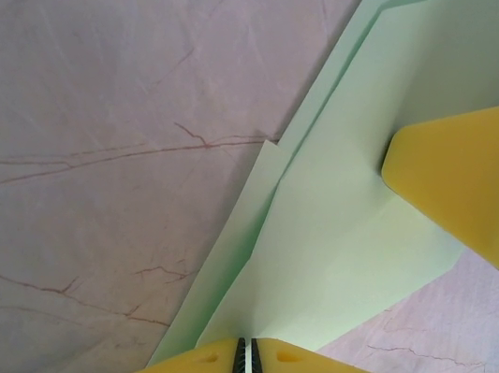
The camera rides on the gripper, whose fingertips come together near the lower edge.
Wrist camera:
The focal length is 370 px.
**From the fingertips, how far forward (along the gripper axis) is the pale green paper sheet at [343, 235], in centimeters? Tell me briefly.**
Roughly 2 cm ahead of the tips.

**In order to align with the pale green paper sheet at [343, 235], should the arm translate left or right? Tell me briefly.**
Easy: right.

